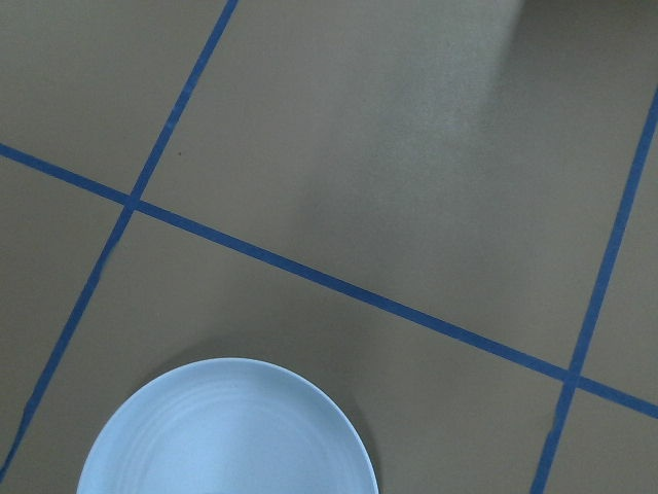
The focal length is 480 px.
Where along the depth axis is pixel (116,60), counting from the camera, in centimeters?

44.9 centimeters

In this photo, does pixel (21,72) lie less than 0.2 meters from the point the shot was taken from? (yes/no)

no

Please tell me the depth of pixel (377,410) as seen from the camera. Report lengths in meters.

0.391 meters

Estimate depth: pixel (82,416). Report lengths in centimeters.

39.5 centimeters

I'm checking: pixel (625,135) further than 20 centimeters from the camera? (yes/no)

yes

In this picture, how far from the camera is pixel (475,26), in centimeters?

44.6 centimeters

